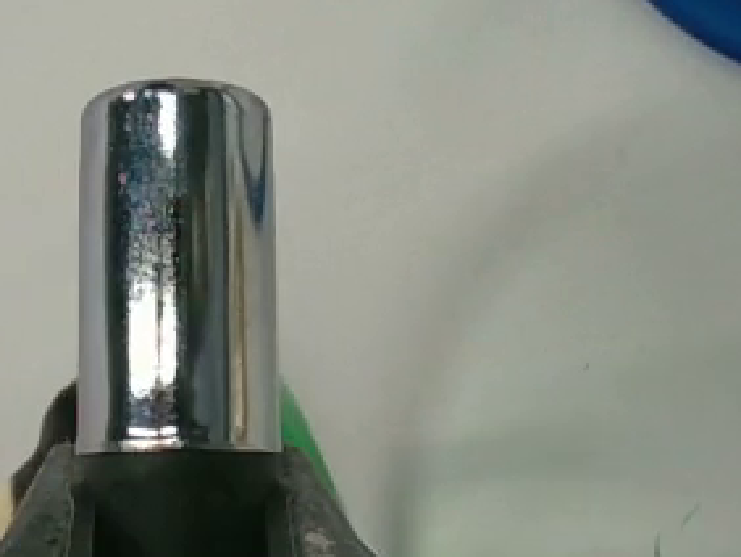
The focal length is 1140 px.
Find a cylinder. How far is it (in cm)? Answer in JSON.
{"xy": [177, 182], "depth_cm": 11.9}
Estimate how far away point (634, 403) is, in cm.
24.2
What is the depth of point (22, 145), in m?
0.512
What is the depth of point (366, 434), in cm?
31.8
